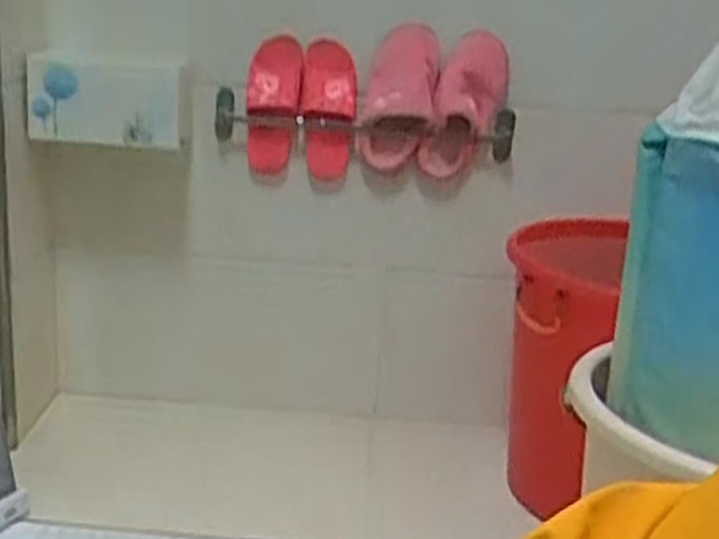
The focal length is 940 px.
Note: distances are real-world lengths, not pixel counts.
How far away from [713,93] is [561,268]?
0.399 m

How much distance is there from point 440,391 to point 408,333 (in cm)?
13.1

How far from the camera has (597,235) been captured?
1.304 metres

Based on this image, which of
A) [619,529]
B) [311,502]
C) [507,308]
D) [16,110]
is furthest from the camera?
[507,308]

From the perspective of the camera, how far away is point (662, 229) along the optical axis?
95.0cm

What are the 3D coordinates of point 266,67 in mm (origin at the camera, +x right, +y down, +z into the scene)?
(-136, -294, 1371)

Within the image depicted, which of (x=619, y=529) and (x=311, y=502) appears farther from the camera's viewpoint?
(x=311, y=502)

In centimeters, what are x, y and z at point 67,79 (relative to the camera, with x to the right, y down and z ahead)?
(-38.7, -25.3, 123.7)

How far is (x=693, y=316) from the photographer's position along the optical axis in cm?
91.0

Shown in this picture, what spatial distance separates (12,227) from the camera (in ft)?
4.591

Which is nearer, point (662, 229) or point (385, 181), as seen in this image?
point (662, 229)

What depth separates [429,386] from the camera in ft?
5.343

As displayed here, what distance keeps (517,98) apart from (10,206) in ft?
2.551

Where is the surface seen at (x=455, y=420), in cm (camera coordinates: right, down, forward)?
(16.6, 26.4, 165.2)

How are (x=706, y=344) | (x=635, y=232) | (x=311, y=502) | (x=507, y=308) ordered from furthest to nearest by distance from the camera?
(x=507, y=308) → (x=311, y=502) → (x=635, y=232) → (x=706, y=344)

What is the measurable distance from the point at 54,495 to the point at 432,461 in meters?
0.603

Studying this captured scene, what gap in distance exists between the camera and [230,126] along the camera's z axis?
1453mm

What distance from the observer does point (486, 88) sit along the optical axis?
4.608ft

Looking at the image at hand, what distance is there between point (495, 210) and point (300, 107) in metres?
0.361

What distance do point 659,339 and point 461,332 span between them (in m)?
0.691

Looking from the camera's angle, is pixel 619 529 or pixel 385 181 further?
pixel 385 181

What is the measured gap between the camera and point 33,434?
141.9cm

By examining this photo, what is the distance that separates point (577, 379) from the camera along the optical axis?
3.422 ft
